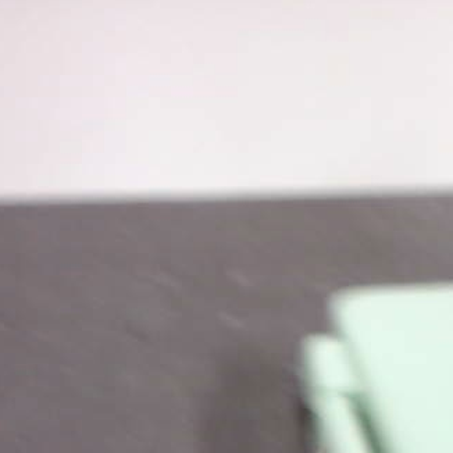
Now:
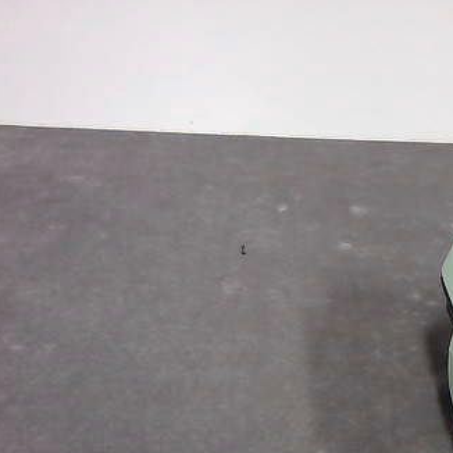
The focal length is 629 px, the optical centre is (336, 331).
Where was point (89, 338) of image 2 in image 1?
[4, 446]
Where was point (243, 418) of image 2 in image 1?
out of view
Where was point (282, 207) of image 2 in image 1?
[170, 282]
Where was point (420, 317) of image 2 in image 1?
[295, 390]
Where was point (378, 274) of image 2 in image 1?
[259, 348]
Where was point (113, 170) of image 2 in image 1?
[4, 252]
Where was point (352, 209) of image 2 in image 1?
[235, 278]
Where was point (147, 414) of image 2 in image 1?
out of view
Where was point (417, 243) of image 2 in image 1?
[293, 311]
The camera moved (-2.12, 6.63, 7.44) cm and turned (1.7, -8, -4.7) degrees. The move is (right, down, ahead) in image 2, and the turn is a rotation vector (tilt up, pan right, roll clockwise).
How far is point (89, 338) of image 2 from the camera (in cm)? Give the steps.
In image 1: (4, 446)
Lens distortion: small
Without the rotation = (4, 446) rotated by (-1.7, 8, 4.7) degrees = (99, 435)
Parallax in y = 435 − 338 = 97 px
Pixels from centre = 435 − 331 = 104 px
Depth = (focal length × move down − pixels from centre × move ahead) / parallax = (629 × 6.63 − 104 × 7.44) / 97 = (4170.27 − 773.76) / 97 = 3396.51 / 97 = 35.0 cm
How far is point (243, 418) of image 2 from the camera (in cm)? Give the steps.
In image 1: out of view, so can't triangulate
Depth ≈ 30.3 cm
